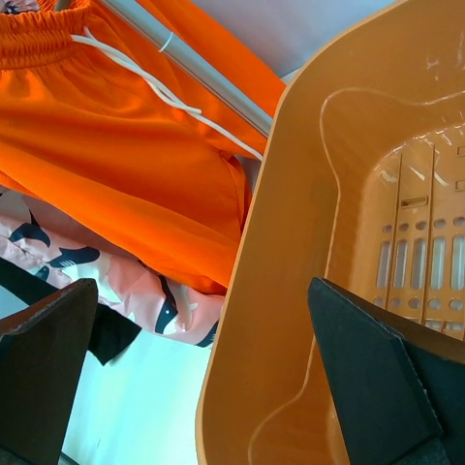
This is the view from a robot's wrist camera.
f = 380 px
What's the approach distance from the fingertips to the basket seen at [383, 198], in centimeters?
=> That'd be 20.5cm.
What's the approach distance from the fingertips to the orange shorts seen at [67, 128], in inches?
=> I'd say 9.0in.
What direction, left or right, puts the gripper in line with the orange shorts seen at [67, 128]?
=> Confirmed: left.
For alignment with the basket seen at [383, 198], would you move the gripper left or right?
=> Right, that's it.
